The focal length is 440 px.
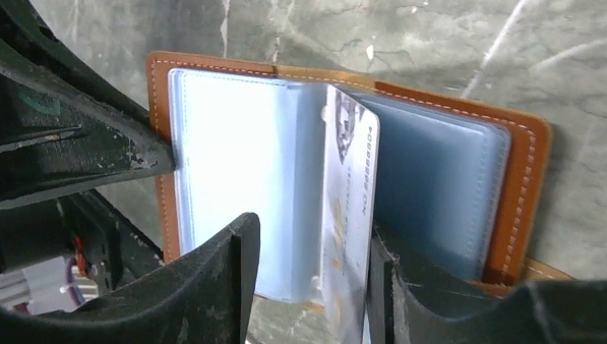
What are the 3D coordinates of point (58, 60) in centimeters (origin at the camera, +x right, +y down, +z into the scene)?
(-10.4, -4.7, 19.2)

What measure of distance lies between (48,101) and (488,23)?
168mm

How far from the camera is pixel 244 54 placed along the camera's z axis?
0.20 metres

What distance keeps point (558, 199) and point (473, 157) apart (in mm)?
26

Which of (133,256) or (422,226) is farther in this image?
(133,256)

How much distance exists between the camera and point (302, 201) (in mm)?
169

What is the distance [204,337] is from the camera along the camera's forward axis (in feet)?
0.28

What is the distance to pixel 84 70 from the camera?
0.643 feet

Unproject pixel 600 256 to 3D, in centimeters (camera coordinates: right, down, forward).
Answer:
(7.8, 2.2, 11.0)

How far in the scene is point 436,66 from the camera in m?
0.13

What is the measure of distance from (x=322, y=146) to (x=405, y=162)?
39 millimetres

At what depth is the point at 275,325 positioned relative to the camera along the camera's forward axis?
229mm

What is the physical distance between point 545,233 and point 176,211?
149 mm

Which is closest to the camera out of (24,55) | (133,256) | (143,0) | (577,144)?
(577,144)

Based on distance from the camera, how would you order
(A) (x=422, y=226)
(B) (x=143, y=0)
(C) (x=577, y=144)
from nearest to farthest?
(C) (x=577, y=144), (A) (x=422, y=226), (B) (x=143, y=0)

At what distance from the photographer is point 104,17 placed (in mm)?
299

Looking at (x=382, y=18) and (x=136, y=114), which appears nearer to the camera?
(x=382, y=18)

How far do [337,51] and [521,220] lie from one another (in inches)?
3.36

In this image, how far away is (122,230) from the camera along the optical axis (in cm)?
35.3

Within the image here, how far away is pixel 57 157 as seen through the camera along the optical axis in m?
0.19

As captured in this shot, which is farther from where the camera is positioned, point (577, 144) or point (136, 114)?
point (136, 114)

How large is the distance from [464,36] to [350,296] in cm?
8.7

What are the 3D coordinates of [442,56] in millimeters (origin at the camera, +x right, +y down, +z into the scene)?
(42, -35, 130)
